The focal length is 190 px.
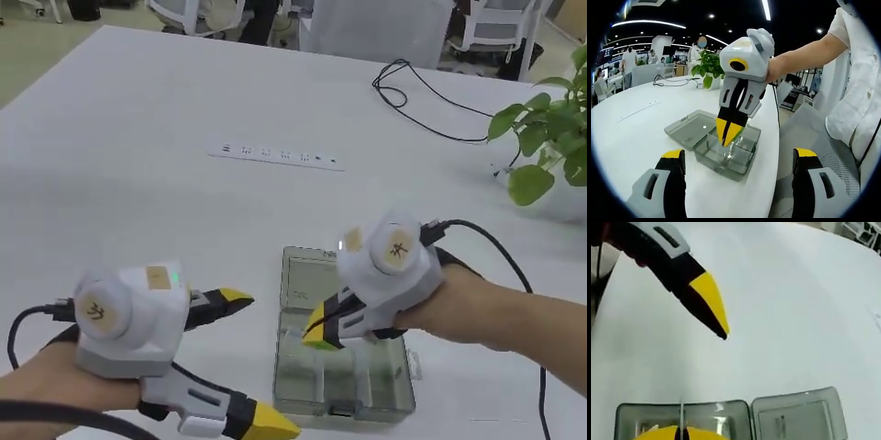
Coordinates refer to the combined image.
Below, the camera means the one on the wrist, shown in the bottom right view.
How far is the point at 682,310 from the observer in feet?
0.895

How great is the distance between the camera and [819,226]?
3343 millimetres

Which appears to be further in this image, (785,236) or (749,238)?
(785,236)

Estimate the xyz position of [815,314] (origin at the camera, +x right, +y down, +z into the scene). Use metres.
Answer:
(0.144, -0.030, 0.322)

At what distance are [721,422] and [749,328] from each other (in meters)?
0.139

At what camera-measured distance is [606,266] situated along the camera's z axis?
735mm

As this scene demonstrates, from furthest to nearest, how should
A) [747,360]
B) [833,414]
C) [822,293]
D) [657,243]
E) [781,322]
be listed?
[822,293] > [781,322] > [747,360] > [833,414] > [657,243]

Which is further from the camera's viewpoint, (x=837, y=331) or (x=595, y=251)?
(x=595, y=251)

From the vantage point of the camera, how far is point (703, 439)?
0.287 ft

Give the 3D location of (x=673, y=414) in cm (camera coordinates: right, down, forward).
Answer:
(-5.4, 7.6, 15.6)

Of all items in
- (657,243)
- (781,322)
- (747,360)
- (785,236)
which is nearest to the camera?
(657,243)

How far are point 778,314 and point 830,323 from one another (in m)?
0.107

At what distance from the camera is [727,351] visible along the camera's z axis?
242 millimetres

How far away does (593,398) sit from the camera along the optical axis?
16.5cm

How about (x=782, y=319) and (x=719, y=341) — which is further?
(x=782, y=319)

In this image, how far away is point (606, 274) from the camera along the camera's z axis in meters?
0.742

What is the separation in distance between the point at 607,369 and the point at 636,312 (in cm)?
10.2

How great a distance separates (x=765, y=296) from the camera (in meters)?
0.324

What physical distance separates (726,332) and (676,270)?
0.187 feet

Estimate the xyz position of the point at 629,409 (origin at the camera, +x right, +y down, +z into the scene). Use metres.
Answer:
(-0.088, 0.068, 0.134)

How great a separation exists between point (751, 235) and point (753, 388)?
1.420 ft

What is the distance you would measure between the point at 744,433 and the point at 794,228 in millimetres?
684

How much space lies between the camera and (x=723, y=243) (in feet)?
1.414
